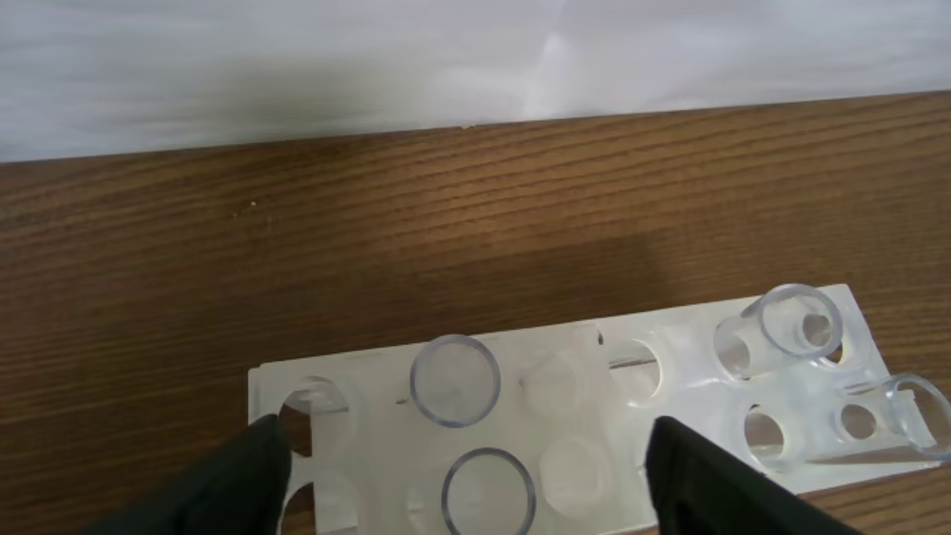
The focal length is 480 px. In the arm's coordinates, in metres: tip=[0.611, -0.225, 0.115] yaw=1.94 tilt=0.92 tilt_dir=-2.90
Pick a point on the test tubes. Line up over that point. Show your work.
Test tubes: at (452, 376)
Where the gripper would land: (453, 456)
Offset right in the picture ≈ -0.002 m
Offset up in the picture ≈ 0.020 m
Picture right, in the arm's axes = (cos(yaw), sin(yaw)) = (cos(1.94), sin(1.94)) = (-0.361, 0.933)
Picture up, in the arm's axes = (-sin(yaw), cos(yaw)) = (-0.933, -0.361)
Move = offset right × picture right + offset up × picture up = -0.002 × (-0.361, 0.933) + 0.020 × (-0.933, -0.361) = (-0.018, -0.009) m
New position = tip + move = (0.611, -0.225) + (-0.018, -0.009) = (0.593, -0.234) m
Length of the move = √((-0.018)² + (-0.009)²) = 0.02012 m
Lined up before moving (within 0.02 m)? 0.02012 ≥ 0.02, so no
